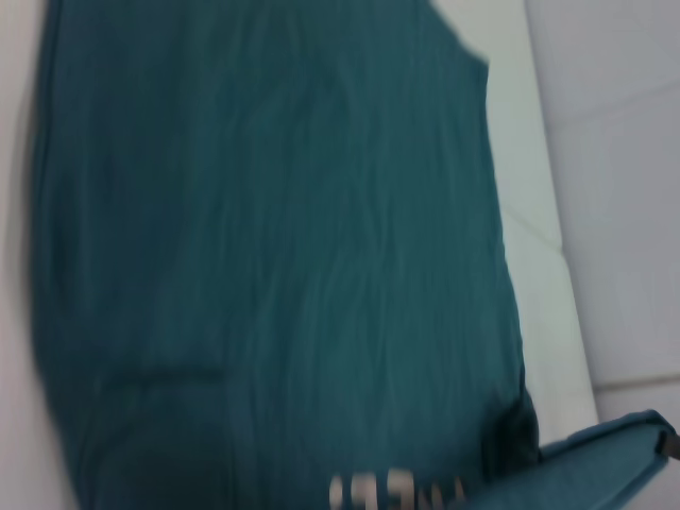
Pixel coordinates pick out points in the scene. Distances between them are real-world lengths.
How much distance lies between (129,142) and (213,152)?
2.19 inches

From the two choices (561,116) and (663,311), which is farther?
(561,116)

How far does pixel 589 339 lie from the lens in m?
0.888

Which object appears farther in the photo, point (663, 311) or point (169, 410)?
point (663, 311)

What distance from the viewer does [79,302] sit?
0.254m

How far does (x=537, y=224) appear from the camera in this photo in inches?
32.60

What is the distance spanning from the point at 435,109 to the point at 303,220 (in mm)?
277

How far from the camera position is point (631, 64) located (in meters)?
0.924

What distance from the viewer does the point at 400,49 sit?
57.7cm

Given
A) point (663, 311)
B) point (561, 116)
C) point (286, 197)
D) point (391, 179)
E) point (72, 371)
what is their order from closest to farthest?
point (72, 371) → point (286, 197) → point (391, 179) → point (663, 311) → point (561, 116)

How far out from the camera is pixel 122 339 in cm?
26.5

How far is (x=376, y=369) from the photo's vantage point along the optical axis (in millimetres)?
423

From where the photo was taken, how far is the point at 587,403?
827 millimetres

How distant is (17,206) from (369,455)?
24.7cm

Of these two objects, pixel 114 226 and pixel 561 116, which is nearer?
pixel 114 226

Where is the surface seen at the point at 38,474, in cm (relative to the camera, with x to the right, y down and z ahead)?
(-10.4, 7.6, 23.1)

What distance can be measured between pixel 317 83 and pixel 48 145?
22.2cm

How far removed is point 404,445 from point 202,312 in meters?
0.194

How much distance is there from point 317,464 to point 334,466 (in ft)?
0.054

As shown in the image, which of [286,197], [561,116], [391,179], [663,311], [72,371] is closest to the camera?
[72,371]

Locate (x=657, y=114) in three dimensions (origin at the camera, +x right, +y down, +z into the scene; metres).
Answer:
(0.441, -0.199, 0.892)

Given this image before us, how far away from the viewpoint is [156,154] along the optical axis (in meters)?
0.300

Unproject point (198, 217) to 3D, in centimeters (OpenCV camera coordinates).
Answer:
(-6.5, -2.0, 31.3)
